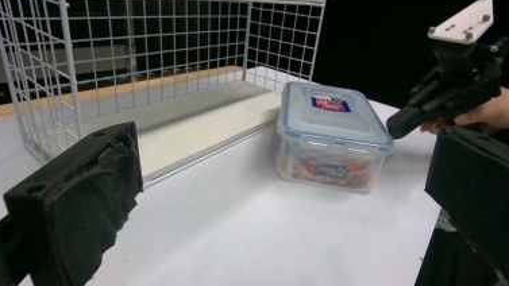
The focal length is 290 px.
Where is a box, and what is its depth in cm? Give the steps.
Location: (331, 135)
Opposite edges: (277, 127), (390, 148)
Apparent size = √((390 - 277)² + (148 - 127)²) = 115 px
Actual size ≈ 12.1 cm
Distance = focal length × actual size / apparent size = 290 × 12.1 / 115 = 30.5 cm
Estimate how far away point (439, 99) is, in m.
0.330
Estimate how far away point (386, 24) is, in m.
1.050
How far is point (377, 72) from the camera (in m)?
1.104
